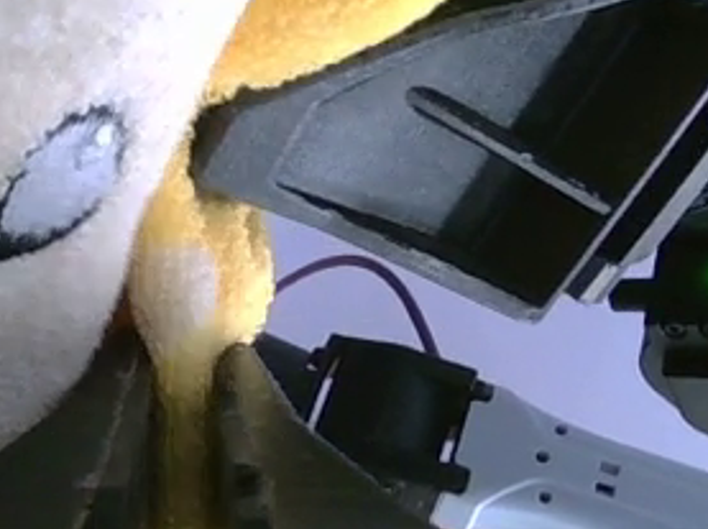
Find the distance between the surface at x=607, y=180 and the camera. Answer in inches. 7 in
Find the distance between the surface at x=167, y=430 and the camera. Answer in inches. 5 in
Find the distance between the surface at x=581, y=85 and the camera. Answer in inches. 7 in
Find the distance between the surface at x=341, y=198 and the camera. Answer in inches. 6 in
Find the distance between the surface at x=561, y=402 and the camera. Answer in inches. 31 in
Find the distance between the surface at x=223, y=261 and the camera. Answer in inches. 5 in
